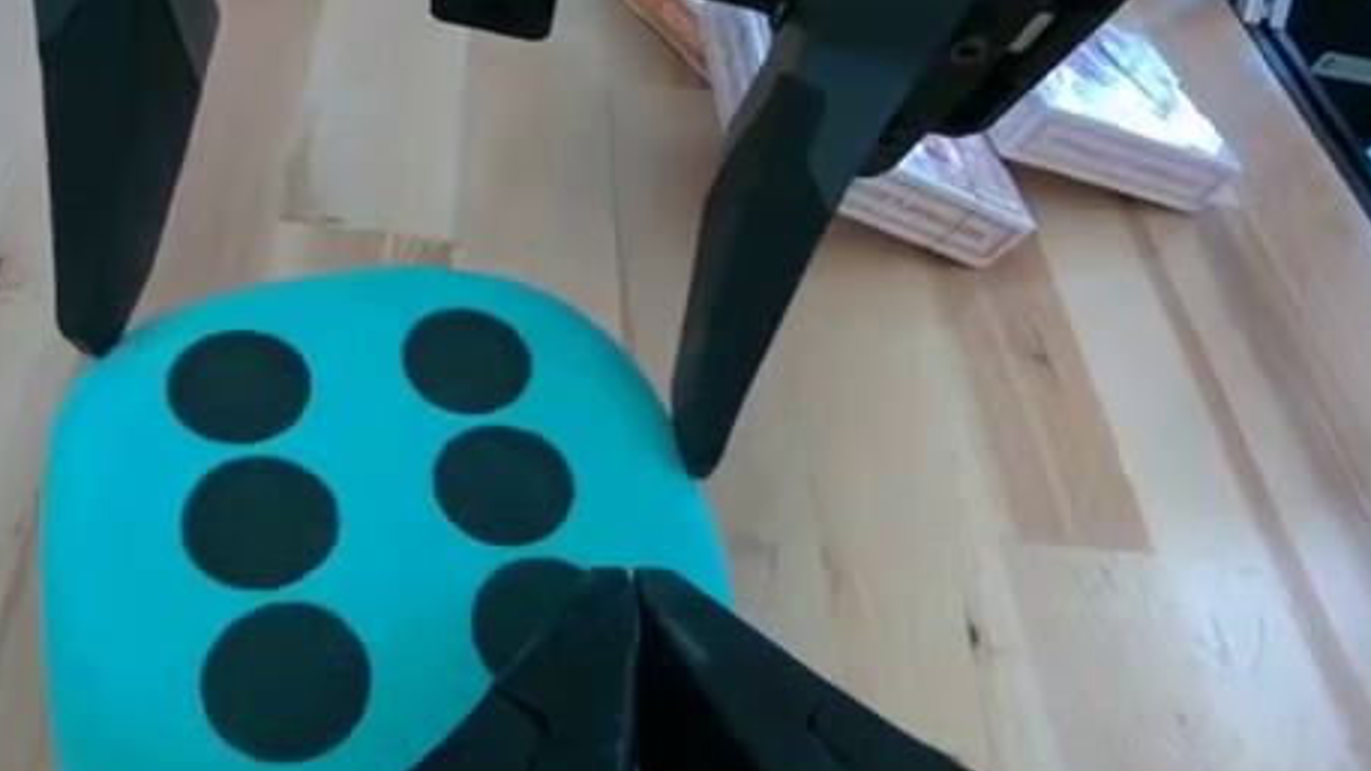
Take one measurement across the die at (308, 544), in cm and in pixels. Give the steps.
Actual size ≈ 7.7 cm
Endpoints: (41, 574), (703, 500)
Apparent size = √((703 − 41)² + (574 − 500)²) = 666 px
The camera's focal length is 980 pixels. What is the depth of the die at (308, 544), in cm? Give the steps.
Distance from the camera = focal length × actual size / apparent size = 980 × 7.7 / 666 = 11.3 cm
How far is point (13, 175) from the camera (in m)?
0.232
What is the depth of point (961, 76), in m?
0.142
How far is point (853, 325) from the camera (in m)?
0.259
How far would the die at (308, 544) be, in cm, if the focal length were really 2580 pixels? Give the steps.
Distance from the camera = focal length × actual size / apparent size = 2580 × 7.7 / 666 = 29.8 cm
